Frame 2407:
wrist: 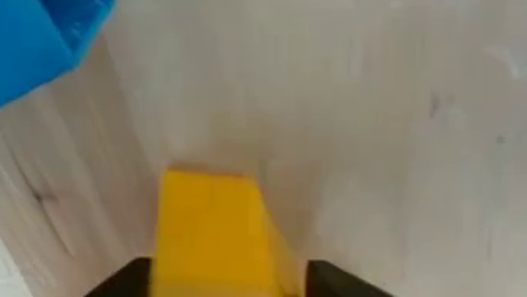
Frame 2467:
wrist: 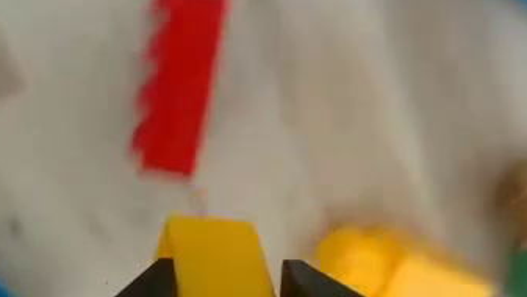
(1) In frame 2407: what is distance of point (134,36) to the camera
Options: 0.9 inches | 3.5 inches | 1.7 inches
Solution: 3.5 inches
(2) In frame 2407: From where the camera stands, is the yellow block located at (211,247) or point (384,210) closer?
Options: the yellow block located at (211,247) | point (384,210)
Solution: the yellow block located at (211,247)
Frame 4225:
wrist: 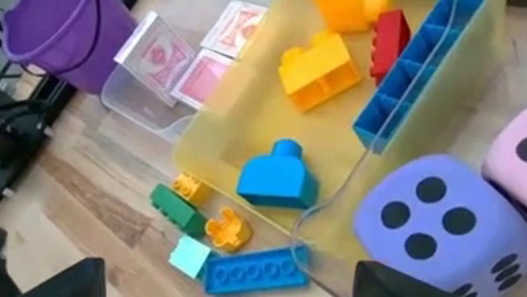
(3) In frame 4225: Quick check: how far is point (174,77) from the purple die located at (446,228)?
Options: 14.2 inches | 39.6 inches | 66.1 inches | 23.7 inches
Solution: 14.2 inches
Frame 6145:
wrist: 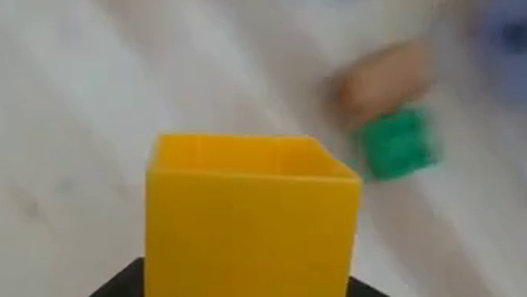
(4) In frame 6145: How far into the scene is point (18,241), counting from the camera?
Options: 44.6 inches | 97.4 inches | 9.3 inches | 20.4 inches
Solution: 9.3 inches
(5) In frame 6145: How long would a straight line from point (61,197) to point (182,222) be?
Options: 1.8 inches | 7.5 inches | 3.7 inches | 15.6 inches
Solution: 7.5 inches
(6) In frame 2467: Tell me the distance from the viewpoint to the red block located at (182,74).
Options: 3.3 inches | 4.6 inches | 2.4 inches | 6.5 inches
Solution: 6.5 inches
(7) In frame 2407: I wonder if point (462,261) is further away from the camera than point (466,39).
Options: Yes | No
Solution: Yes
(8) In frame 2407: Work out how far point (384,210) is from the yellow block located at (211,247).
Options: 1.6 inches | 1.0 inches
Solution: 1.6 inches
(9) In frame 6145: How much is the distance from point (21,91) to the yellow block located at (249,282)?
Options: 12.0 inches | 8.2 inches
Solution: 8.2 inches
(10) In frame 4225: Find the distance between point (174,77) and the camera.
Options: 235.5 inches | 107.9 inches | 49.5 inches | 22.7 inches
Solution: 22.7 inches
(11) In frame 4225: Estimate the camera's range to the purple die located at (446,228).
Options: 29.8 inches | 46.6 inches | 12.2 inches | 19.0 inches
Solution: 12.2 inches
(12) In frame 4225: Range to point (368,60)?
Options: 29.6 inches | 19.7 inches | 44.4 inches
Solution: 19.7 inches
